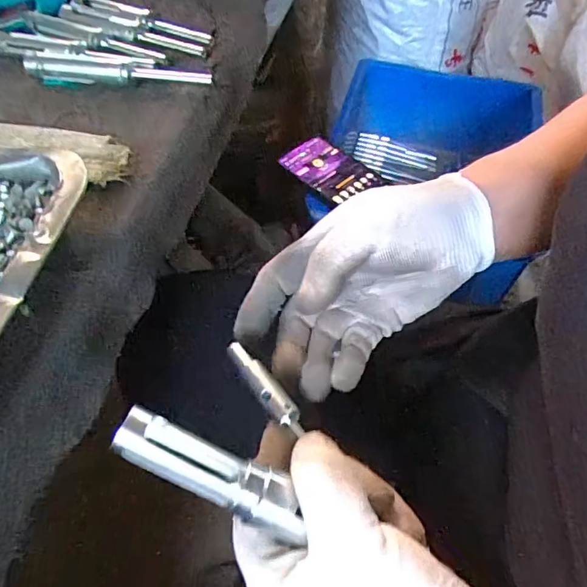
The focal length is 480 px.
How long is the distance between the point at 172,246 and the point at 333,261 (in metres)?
0.111

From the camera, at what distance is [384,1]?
84.8 centimetres

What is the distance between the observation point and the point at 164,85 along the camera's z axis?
0.328 m

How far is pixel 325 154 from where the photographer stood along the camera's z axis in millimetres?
565

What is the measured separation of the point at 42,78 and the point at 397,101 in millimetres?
560

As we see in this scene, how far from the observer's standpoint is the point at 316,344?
0.861ft

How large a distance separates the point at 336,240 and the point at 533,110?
64.3cm

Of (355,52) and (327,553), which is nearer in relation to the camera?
(327,553)

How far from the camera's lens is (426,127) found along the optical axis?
0.775m

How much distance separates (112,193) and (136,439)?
15.1 cm

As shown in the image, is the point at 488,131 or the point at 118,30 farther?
the point at 488,131

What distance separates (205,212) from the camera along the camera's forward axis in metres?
0.315

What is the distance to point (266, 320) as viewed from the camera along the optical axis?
26.9 centimetres

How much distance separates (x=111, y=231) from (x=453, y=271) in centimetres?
19.2

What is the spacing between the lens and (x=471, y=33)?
907mm

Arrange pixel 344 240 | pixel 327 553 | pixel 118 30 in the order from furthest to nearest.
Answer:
1. pixel 118 30
2. pixel 344 240
3. pixel 327 553

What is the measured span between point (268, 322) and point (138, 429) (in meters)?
0.104

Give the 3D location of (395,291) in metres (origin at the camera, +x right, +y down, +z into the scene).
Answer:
(0.057, -0.001, 0.265)

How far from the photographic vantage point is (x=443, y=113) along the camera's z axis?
0.755 m

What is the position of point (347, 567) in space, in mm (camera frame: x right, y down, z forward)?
(19, 98, 171)

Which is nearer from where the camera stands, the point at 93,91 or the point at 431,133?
the point at 93,91

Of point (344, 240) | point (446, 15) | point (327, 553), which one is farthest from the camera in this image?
point (446, 15)

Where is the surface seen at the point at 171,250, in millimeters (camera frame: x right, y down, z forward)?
(-74, -26, 292)
